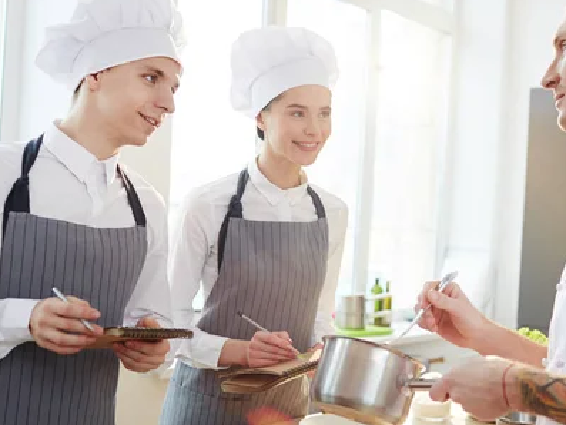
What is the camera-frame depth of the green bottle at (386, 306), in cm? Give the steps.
Edge pixels: (389, 280), (384, 326)
Physical span parallel to the image plane ≈ 27.6 cm
Apparent span = sqrt((389 - 384)^2 + (326 - 280)^2) = 46 px
Focal length ≈ 780 px
Distance from the camera = focal length * physical span / apparent span = 780 * 27.6 / 46 = 468.0 cm
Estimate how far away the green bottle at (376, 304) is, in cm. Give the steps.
Edge pixels: (376, 277), (376, 326)
Physical span parallel to the image plane ≈ 29.4 cm
Apparent span = 326 - 277 = 49 px
Distance from the camera = focal length * physical span / apparent span = 780 * 29.4 / 49 = 468.0 cm
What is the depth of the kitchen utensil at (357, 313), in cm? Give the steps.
Edge pixels: (335, 320), (390, 320)
Physical span parallel to the image plane ≈ 30.8 cm
Apparent span = 390 - 335 = 55 px
Distance from the camera = focal length * physical span / apparent span = 780 * 30.8 / 55 = 436.8 cm
